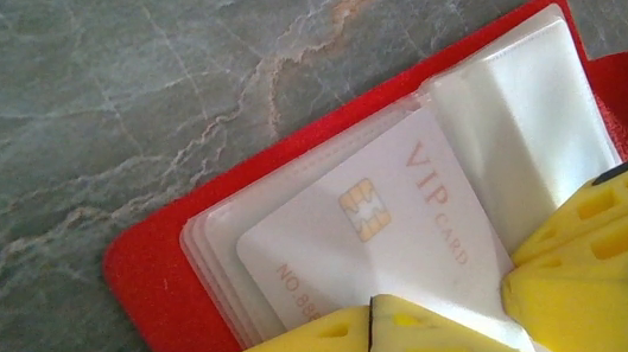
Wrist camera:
**Should the camera pan right to bring the card holder located at x=152, y=274 to the centre of the shot?
Options: yes | no**
no

**Would a gripper nudging the card holder located at x=152, y=274 straight to the image's vertical midline push it right or left?
Options: left | right**
right

